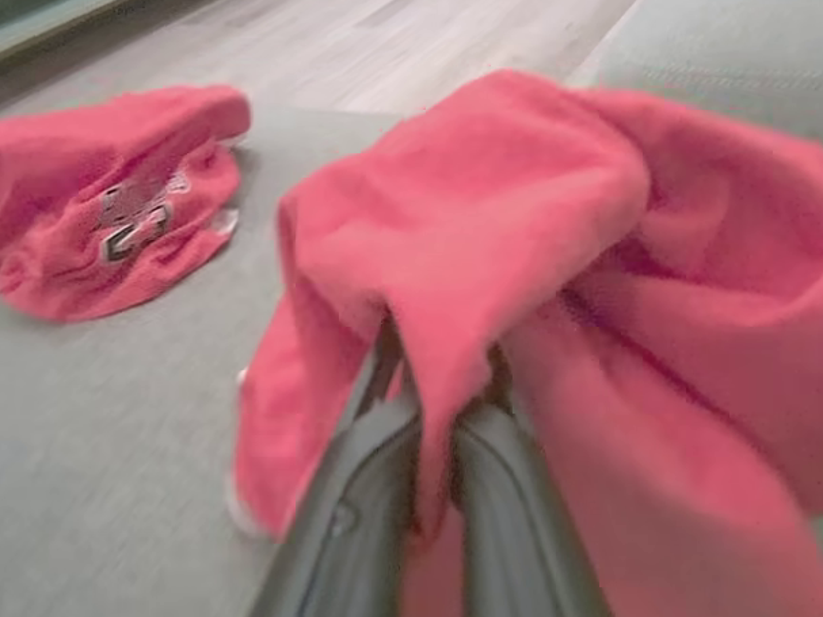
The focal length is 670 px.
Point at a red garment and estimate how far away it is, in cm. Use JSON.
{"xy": [79, 195], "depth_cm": 33.4}
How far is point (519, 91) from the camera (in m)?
0.128
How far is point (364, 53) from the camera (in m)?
1.677
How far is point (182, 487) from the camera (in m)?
0.237
